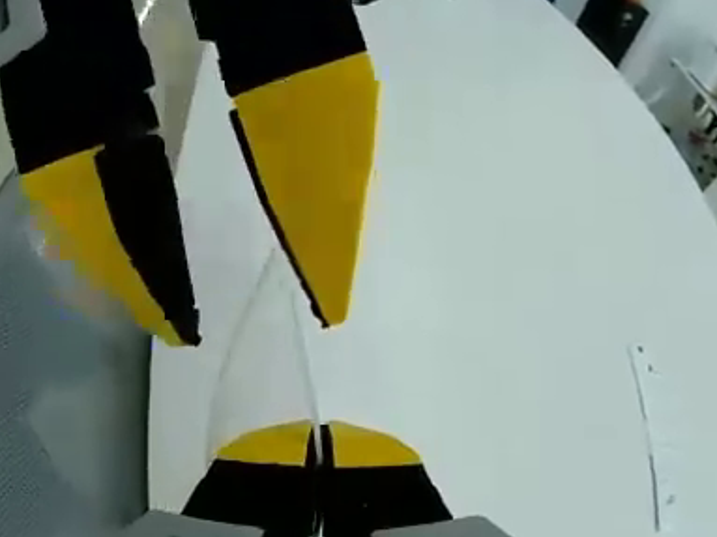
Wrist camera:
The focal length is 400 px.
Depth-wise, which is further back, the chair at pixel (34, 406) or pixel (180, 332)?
the chair at pixel (34, 406)

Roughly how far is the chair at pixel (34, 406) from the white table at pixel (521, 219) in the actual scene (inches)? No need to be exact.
23 in

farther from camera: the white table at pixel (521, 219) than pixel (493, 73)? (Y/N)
N

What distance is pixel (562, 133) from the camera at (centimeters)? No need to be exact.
65 cm

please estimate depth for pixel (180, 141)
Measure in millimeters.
476 mm

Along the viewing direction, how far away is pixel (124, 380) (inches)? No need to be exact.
12 in

